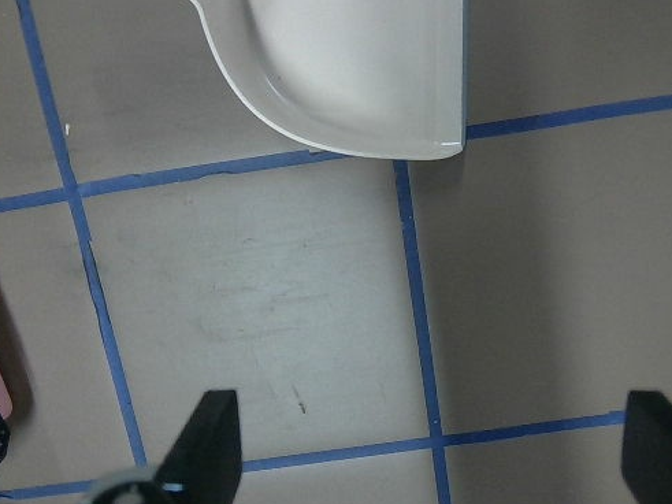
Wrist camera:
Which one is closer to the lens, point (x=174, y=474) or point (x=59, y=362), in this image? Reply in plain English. Point (x=174, y=474) is nearer the lens.
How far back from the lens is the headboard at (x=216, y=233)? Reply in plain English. I can't find the headboard in this picture.
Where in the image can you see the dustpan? (x=348, y=41)
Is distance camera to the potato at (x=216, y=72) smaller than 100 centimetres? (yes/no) There isn't a potato in this view.
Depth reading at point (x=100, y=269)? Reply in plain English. 49.0 centimetres, roughly.
